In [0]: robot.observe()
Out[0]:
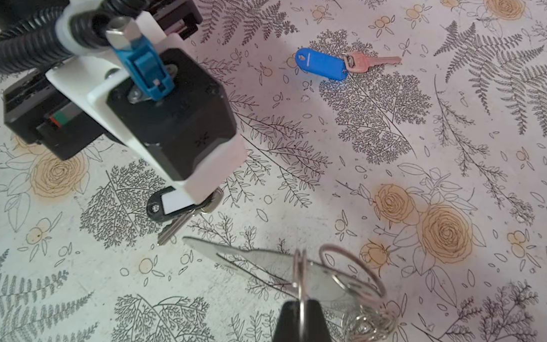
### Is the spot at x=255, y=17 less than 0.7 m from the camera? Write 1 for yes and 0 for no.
1

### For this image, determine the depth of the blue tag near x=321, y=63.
0.280 m

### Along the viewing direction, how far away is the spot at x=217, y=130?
0.122 m

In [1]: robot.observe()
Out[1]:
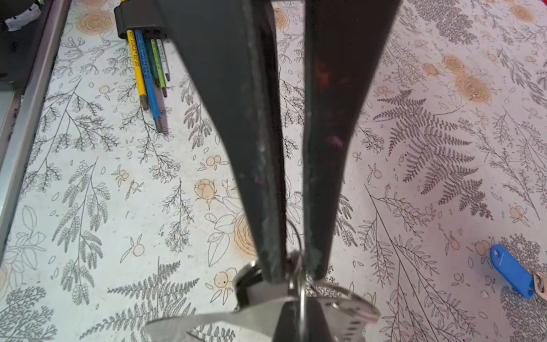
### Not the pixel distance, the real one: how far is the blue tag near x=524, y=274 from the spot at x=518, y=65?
0.286 m

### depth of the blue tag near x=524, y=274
0.282 m

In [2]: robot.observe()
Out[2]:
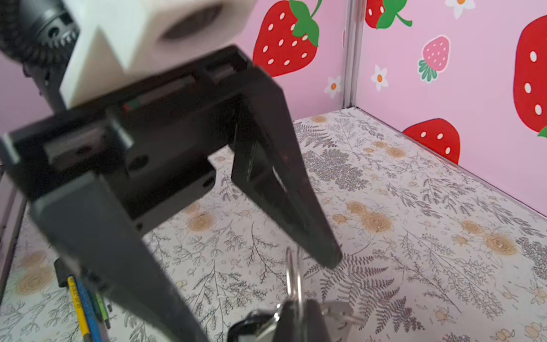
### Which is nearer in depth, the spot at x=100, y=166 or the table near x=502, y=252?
the spot at x=100, y=166

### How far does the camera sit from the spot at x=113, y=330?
0.396 m

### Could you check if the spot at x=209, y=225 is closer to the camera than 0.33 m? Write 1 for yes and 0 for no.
0

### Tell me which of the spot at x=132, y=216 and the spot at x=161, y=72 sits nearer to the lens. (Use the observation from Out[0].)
the spot at x=161, y=72

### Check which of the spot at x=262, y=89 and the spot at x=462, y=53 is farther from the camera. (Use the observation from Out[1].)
the spot at x=462, y=53

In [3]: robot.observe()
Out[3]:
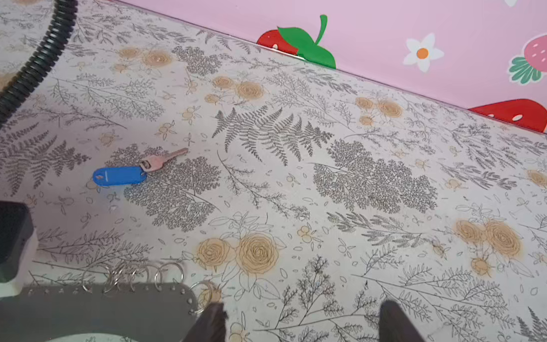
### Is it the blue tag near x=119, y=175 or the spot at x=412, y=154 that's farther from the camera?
the spot at x=412, y=154

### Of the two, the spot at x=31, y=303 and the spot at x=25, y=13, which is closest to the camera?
the spot at x=31, y=303

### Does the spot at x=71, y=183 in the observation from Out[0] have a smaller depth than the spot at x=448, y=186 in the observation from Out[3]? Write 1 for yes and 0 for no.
1

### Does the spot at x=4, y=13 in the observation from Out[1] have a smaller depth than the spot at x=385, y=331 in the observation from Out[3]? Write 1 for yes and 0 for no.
0

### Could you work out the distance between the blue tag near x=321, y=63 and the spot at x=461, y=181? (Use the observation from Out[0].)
0.144 m

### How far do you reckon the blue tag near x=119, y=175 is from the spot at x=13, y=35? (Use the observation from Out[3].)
0.316 m

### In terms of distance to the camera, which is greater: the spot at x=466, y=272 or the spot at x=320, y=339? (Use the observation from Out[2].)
the spot at x=466, y=272

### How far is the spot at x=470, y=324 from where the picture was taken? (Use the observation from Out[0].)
0.223 m

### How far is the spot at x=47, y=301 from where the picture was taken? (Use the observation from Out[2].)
0.431 m

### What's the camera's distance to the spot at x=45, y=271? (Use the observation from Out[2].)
0.468 m

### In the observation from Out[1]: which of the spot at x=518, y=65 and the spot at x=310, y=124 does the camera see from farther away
the spot at x=518, y=65

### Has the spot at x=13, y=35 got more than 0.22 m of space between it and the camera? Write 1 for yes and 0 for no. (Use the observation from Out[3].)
1

